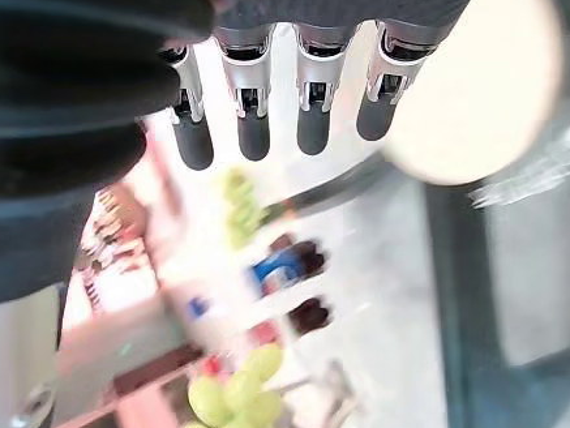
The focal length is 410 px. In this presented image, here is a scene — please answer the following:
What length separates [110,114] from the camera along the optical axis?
0.189 feet

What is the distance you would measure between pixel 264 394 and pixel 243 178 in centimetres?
57.0

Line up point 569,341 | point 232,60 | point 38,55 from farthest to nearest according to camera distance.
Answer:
point 569,341 > point 232,60 > point 38,55

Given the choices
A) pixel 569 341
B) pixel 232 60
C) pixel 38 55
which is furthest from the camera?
pixel 569 341

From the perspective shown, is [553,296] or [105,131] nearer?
[105,131]

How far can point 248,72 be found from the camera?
0.428 ft

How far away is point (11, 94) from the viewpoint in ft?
0.151

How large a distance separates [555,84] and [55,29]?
33.6 centimetres

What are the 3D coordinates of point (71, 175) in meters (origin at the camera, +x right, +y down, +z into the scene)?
(-0.029, -0.005, 0.056)

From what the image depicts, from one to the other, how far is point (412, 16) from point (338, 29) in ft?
0.056

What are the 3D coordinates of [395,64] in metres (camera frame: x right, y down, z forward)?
(0.036, -0.048, 0.139)

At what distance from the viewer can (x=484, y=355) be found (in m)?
0.499

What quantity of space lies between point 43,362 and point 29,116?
0.062 meters

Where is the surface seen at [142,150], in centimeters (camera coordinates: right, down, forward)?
(-2.4, -1.0, 7.0)

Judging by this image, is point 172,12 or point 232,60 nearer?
point 172,12

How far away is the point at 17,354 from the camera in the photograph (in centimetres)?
7.4

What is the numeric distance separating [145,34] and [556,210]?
32.25 inches

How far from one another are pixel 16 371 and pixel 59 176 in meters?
0.049

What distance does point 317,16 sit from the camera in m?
0.092

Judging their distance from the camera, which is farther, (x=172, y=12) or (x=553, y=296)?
(x=553, y=296)

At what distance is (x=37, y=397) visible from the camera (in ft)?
0.305

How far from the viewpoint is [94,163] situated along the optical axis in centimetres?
5.9

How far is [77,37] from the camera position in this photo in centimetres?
5.1
